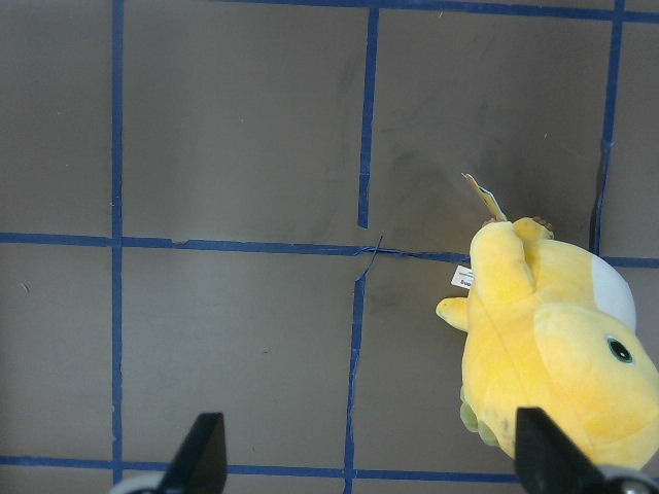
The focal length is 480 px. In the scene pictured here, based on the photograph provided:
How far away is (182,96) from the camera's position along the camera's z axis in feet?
1.49

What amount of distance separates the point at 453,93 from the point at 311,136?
14.2 cm

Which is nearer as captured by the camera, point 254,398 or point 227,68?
point 227,68

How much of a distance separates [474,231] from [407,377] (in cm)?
16.2

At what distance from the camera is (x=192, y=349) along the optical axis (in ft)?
1.58

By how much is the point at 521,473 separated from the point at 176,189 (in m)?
0.40

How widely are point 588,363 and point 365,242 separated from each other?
0.24 m

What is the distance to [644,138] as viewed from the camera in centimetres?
46.2

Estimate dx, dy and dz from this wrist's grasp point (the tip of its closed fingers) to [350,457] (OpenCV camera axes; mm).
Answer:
(8, 158, 334)

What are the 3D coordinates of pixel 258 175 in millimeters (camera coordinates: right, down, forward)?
(-70, -71, 463)

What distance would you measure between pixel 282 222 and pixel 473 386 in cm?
23.6

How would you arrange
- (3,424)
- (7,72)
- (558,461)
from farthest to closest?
(3,424) > (7,72) > (558,461)

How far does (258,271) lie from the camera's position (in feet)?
1.55

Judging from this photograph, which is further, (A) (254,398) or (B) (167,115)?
(A) (254,398)

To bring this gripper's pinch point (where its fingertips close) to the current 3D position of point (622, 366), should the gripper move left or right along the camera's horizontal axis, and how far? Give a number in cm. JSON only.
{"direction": "right", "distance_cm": 15.7}

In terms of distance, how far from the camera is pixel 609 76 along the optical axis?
45.7 cm

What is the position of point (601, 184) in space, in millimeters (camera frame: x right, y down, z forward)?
(265, -63, 467)

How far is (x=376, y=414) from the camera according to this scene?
1.605ft

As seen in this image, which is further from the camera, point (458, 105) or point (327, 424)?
point (327, 424)

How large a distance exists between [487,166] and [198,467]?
0.41 metres

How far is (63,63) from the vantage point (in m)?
0.45

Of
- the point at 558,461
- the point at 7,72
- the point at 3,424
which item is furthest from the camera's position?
the point at 3,424

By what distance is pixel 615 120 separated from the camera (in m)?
0.46

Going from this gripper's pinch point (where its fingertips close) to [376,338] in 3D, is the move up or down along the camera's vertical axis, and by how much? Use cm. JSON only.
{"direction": "down", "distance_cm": 3.2}

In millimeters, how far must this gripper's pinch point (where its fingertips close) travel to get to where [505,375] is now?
178

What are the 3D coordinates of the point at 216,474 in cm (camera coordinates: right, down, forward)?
(-3.2, 6.4, 13.5)

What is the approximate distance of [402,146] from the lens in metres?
0.46
